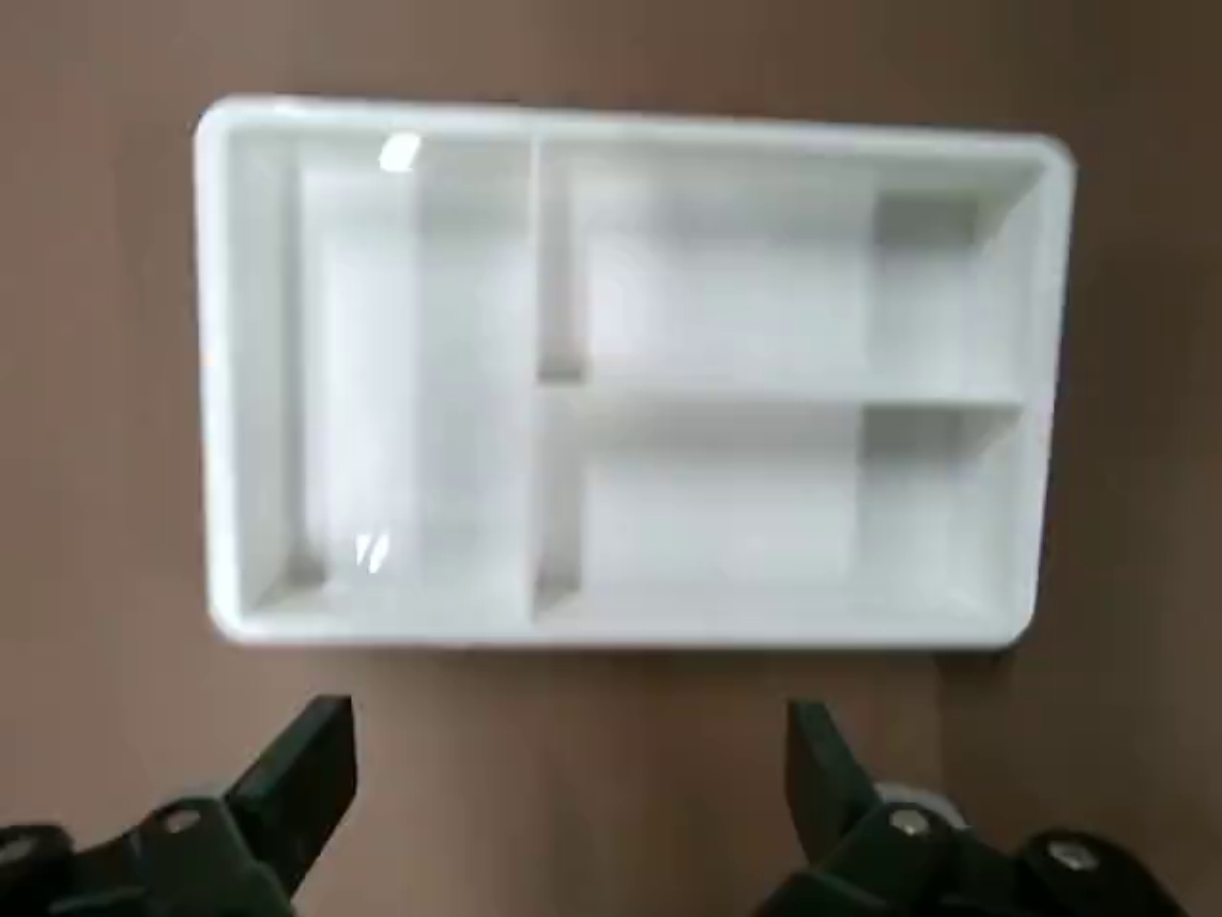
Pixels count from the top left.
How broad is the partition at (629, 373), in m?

0.148 metres

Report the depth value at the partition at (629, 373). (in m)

0.235 metres

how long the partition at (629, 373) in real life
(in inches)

9.3 inches

